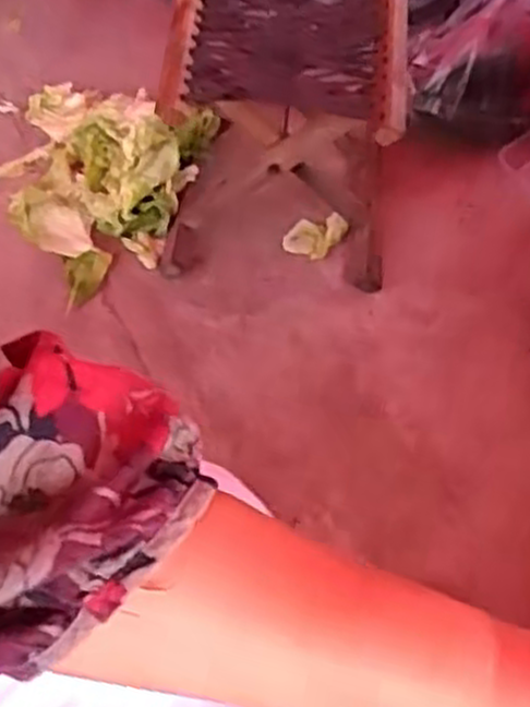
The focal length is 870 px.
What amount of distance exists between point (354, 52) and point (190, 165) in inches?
14.22

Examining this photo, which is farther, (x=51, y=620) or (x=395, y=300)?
(x=395, y=300)

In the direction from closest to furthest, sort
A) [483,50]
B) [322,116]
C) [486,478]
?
[486,478], [322,116], [483,50]

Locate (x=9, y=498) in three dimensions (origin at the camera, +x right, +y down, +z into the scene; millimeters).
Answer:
(-93, 52, 320)

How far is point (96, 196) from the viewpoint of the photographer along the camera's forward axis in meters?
1.22

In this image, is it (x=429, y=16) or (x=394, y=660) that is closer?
(x=394, y=660)

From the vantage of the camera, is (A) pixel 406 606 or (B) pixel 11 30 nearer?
(A) pixel 406 606

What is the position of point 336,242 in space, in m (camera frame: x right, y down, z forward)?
(0.100, -0.157, 1.212)

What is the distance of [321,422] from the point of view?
3.448ft

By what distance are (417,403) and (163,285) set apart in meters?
0.38

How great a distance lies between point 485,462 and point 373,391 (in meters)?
0.15

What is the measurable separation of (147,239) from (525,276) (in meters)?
0.55

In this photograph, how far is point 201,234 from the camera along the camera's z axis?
1.22 meters

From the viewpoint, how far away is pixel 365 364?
3.532 ft

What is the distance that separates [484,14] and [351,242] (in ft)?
1.79

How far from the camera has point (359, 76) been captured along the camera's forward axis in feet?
3.24

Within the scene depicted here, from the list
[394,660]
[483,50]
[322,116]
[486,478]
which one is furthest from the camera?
[483,50]

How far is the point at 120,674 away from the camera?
338 millimetres

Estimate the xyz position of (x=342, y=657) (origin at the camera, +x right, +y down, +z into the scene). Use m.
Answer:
(0.027, 0.103, 0.304)

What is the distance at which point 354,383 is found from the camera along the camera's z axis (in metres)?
1.07

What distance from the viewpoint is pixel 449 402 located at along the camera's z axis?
41.66 inches

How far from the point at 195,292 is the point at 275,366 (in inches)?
6.61

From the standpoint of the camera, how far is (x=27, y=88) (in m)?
1.41
